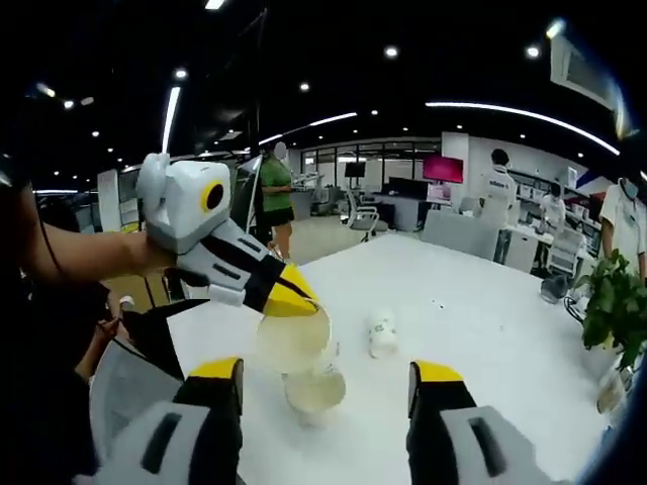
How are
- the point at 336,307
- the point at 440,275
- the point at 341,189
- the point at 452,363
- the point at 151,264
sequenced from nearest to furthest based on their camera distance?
1. the point at 151,264
2. the point at 452,363
3. the point at 336,307
4. the point at 440,275
5. the point at 341,189

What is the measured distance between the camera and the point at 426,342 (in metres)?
0.410

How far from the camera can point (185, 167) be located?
13.1 cm

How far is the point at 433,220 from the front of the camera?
1089 mm

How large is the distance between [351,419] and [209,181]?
0.353 meters

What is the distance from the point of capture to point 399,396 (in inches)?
11.36

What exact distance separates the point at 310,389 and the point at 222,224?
208 millimetres

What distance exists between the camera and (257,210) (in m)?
0.725

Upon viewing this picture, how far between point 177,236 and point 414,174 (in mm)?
5716

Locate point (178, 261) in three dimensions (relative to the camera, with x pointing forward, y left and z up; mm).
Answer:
(149, 122, -2)

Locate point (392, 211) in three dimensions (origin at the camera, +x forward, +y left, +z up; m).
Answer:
(4.306, -1.470, 0.998)

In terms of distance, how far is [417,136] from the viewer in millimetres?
4569

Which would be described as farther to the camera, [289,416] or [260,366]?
[260,366]

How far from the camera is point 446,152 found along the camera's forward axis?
389.6cm

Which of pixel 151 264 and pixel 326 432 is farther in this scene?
pixel 326 432

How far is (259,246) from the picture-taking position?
0.211 meters

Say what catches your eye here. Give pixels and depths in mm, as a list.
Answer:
- paper cup (293, 340): 177 mm
- white table (485, 333): 399 mm

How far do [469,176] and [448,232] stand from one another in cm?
419.6
